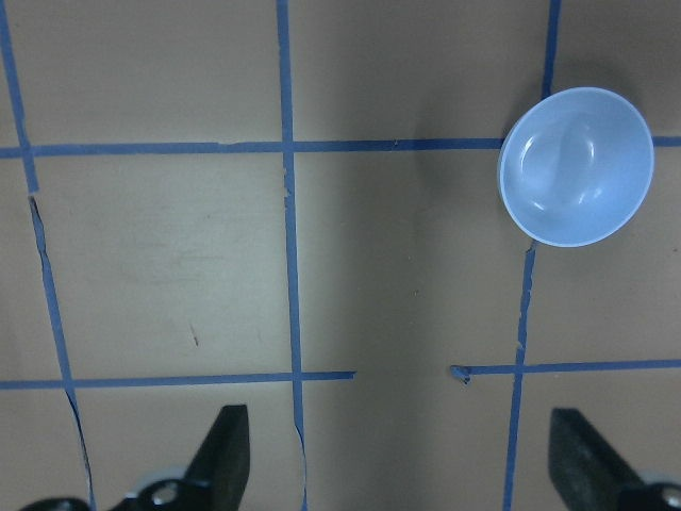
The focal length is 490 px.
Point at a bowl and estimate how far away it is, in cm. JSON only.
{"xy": [578, 157], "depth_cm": 46.0}
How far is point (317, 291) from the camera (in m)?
0.501
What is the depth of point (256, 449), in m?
0.552
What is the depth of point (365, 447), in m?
0.556
